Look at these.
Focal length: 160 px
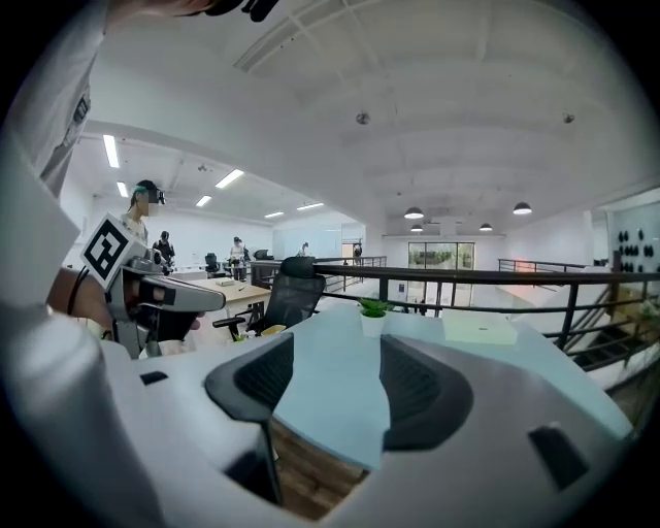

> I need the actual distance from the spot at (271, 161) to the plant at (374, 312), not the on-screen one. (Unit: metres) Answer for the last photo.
about 2.23 m
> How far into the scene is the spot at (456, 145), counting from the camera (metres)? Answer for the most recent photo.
about 2.50 m
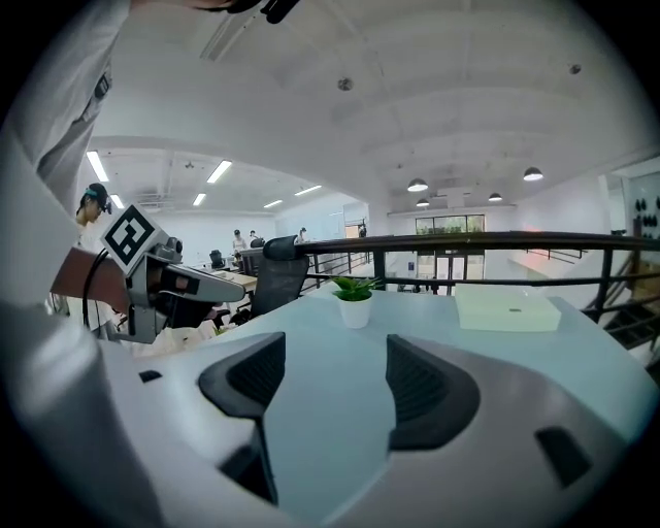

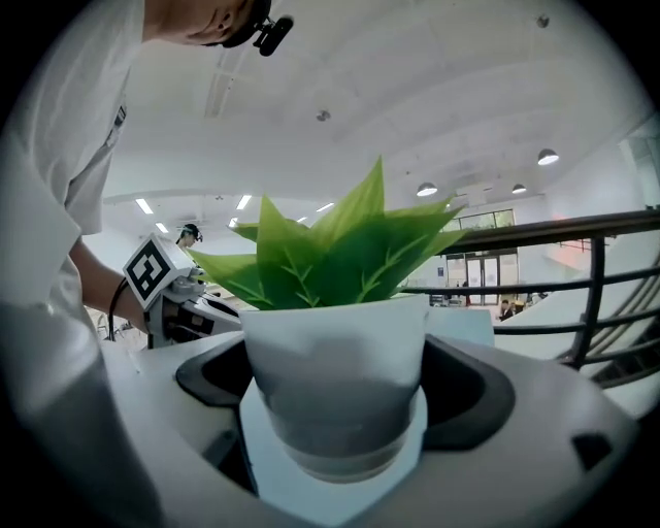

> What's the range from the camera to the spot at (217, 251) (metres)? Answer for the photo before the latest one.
about 5.61 m
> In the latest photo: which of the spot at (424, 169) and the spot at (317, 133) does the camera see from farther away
the spot at (424, 169)
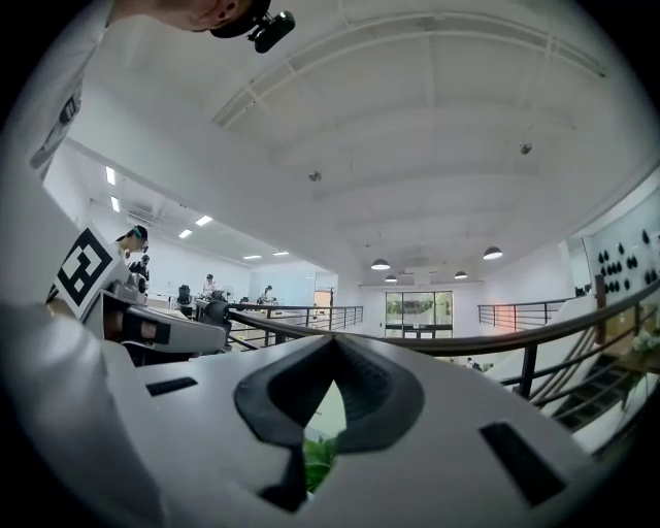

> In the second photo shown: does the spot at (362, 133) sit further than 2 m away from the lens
yep
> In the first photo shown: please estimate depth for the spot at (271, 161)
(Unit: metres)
about 1.82 m
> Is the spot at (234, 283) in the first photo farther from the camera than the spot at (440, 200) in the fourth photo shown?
nope
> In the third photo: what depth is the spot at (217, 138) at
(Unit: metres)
about 1.56 m
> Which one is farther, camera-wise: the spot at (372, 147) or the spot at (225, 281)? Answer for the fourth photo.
the spot at (225, 281)
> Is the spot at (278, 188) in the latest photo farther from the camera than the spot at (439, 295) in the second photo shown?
yep
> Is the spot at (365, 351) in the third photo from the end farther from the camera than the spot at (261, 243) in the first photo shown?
nope
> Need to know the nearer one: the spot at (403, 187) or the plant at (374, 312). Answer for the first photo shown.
the plant at (374, 312)
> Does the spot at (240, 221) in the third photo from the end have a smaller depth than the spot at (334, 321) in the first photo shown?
nope
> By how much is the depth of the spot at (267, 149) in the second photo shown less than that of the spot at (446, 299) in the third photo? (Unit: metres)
4.40 m
